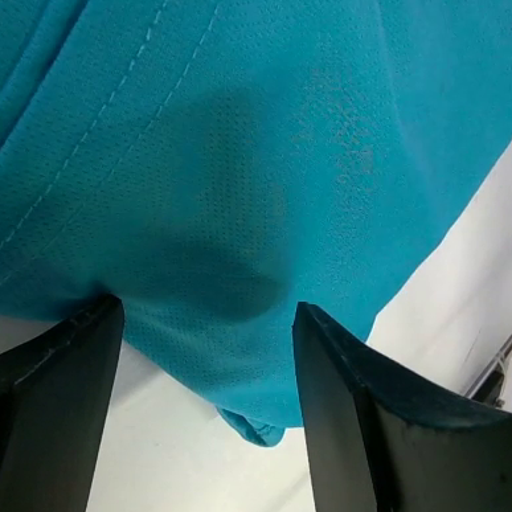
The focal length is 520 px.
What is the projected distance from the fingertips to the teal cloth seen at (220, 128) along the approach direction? about 0.023 meters
